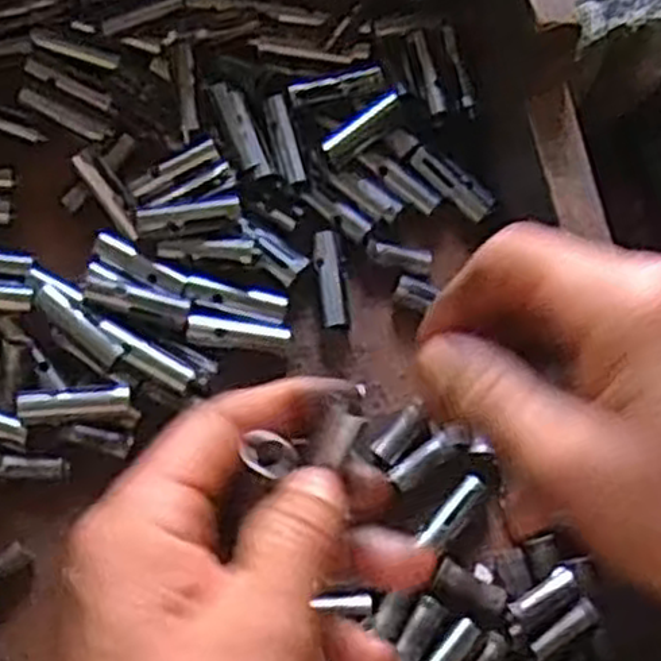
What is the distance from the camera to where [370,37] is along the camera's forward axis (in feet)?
1.230

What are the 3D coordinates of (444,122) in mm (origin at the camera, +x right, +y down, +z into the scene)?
(44, -80, 375)

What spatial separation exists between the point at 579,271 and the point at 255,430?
0.090m

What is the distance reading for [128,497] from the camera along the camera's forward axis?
0.758ft

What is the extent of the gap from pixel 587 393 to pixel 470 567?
0.406ft

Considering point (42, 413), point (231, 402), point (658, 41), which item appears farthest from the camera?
point (658, 41)

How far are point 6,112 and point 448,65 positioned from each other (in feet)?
0.554

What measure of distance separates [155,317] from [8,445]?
0.214 feet

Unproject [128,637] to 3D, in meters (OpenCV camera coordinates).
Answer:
(-0.043, 0.066, 0.212)

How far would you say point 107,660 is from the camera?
21.1cm

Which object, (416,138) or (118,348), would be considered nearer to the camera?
(118,348)

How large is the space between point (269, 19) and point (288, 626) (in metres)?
0.244

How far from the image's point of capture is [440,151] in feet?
1.235

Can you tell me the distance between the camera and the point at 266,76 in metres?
0.365

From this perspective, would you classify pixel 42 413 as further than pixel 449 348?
Yes

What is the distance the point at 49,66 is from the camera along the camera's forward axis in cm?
37.4

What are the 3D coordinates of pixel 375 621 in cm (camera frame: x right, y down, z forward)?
(1.5, 9.7, 32.6)

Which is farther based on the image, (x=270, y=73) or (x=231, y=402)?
(x=270, y=73)

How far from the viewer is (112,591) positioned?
218 mm

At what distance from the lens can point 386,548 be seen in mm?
267

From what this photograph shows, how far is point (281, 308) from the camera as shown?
1.160 feet

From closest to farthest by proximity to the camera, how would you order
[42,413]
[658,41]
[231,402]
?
[231,402] → [42,413] → [658,41]

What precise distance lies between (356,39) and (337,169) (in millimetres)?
51
